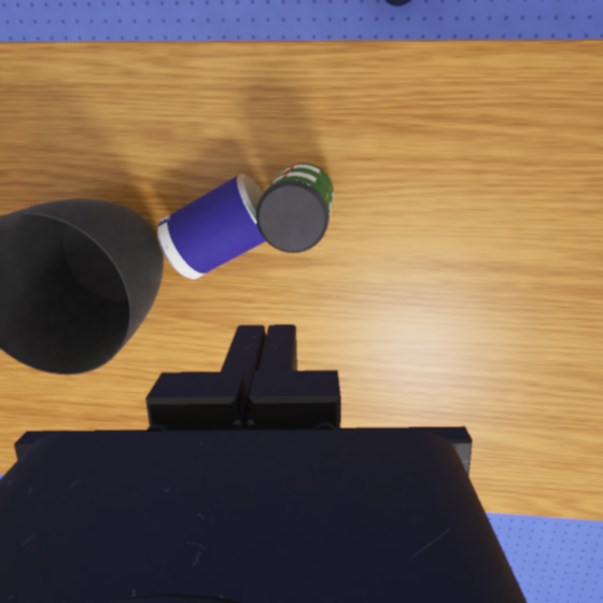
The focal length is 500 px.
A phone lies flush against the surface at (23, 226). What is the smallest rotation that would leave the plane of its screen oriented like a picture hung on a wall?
Roughly 7 degrees
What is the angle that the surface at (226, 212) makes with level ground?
Roughly 20 degrees
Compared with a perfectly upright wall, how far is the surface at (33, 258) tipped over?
Roughly 12 degrees
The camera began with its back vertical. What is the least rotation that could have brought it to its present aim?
Roughly 66 degrees
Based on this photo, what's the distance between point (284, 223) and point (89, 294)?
Roughly 309 millimeters
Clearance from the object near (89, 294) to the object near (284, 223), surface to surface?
Roughly 128 millimeters
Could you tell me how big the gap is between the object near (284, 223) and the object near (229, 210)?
Roughly 7 millimeters
